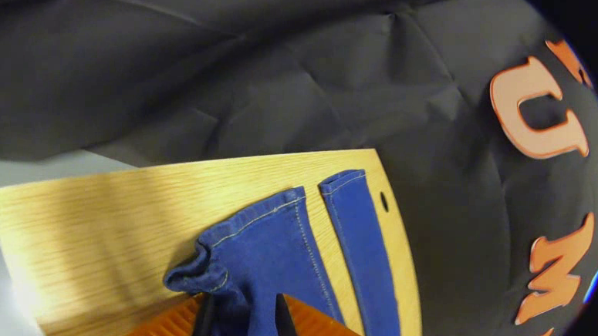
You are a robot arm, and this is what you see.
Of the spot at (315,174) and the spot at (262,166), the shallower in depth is the spot at (262,166).
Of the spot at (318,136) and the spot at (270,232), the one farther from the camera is the spot at (318,136).
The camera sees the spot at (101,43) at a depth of 28 cm.
